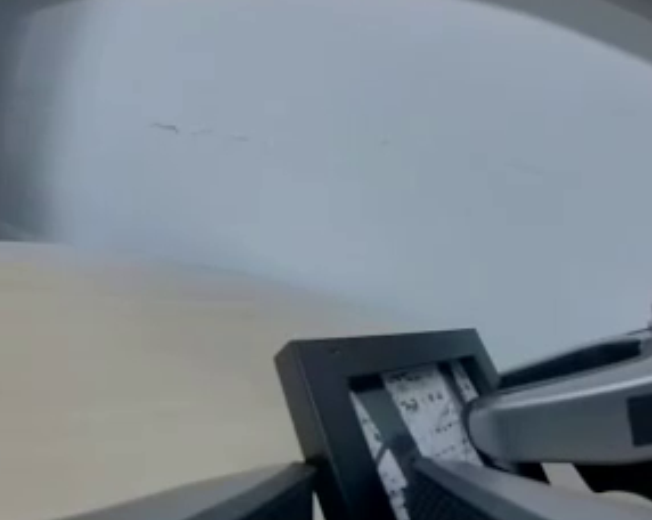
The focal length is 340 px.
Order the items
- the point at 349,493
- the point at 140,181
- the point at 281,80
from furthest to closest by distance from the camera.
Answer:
the point at 140,181, the point at 281,80, the point at 349,493

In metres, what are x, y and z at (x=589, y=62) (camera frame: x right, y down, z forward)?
(0.421, -0.340, 0.440)

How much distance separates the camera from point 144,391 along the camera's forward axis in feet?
0.789

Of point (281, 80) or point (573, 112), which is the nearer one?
point (573, 112)

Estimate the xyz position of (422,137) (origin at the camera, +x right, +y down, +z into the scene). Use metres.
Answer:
(0.153, -0.200, 0.532)

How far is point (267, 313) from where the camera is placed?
45.7cm

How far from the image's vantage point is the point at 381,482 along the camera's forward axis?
0.093m

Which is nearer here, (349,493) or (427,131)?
(349,493)

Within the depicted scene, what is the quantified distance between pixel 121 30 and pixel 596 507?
3.337 ft

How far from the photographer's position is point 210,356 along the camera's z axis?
0.318 metres

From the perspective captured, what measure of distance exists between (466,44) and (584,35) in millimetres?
208

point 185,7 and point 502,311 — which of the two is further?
point 185,7

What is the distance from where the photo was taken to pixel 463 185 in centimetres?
52.0

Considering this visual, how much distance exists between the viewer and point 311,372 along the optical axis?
0.101 meters

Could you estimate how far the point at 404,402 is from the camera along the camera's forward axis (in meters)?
0.117

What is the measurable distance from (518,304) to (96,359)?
0.569 meters

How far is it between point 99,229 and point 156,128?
273 millimetres

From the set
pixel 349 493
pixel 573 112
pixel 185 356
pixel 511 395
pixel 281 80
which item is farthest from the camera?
pixel 281 80

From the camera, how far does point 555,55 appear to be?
0.456 meters

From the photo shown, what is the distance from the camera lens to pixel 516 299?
0.509 meters

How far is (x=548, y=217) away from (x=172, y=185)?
693 mm

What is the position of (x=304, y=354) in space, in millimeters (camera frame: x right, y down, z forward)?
(-7, 29, 103)

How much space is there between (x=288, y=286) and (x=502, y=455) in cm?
51.8
